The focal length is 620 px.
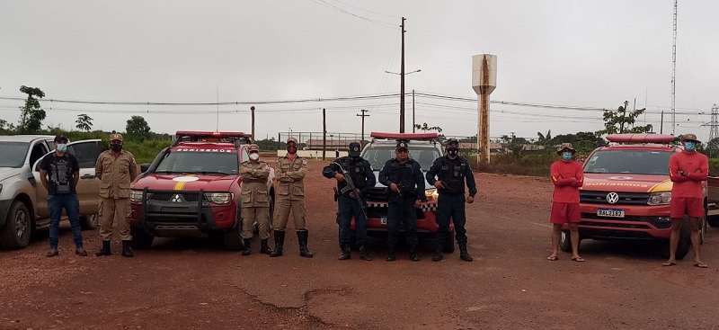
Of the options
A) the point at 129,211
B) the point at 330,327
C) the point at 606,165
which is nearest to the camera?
the point at 330,327

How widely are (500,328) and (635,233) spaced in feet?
14.3

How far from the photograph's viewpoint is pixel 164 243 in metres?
10.4

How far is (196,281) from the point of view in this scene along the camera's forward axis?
744cm

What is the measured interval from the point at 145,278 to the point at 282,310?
227 cm

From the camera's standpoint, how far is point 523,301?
6668 mm

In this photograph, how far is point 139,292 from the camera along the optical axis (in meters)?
6.87

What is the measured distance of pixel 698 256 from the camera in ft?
29.2

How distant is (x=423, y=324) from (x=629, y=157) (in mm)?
6417

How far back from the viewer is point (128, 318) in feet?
19.3

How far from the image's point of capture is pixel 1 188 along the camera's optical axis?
8.87 metres

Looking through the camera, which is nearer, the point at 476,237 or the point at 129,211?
the point at 129,211

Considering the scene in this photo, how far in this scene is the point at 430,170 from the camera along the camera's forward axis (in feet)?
30.0

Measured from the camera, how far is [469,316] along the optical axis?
611cm

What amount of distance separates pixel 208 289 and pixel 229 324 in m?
1.37

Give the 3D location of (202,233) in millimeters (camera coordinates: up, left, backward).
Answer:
(-998, 2291, -9008)

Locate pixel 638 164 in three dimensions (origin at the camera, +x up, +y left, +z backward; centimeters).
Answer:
(2, -469, -1036)

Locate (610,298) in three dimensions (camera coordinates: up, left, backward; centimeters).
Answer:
(-149, -281, -689)

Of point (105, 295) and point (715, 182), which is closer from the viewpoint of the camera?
point (105, 295)

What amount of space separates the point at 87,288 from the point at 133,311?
1.22 meters

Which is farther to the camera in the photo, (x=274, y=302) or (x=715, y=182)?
(x=715, y=182)

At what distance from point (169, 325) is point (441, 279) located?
3481 millimetres

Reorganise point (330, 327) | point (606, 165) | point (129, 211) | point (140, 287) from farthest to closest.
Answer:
point (606, 165) → point (129, 211) → point (140, 287) → point (330, 327)
